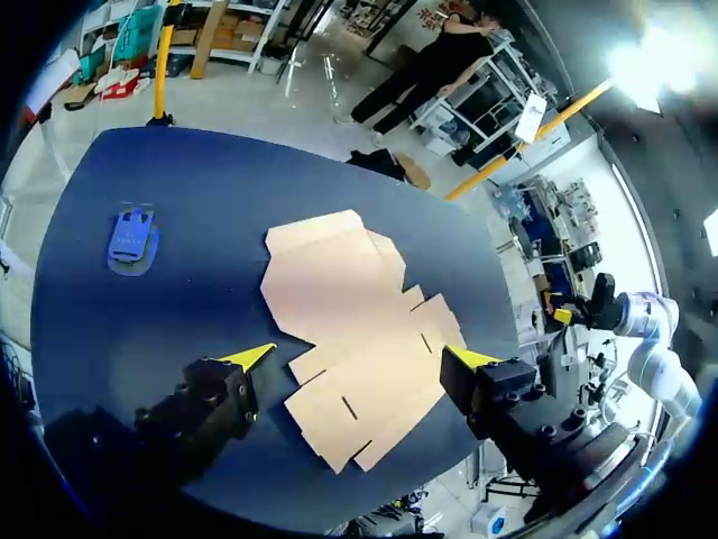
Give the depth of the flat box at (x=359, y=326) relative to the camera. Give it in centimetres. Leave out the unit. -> 35.3
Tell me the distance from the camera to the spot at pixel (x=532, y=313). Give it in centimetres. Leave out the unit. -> 186.1
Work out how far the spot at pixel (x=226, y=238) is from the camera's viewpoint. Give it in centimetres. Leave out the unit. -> 29.0
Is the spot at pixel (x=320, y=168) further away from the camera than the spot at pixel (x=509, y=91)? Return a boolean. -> false
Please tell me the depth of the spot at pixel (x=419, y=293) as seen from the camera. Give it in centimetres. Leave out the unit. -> 45.0
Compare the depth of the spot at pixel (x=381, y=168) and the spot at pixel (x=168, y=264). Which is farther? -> spot at pixel (x=381, y=168)
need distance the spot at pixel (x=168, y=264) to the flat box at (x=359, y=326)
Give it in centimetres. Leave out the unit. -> 28.9
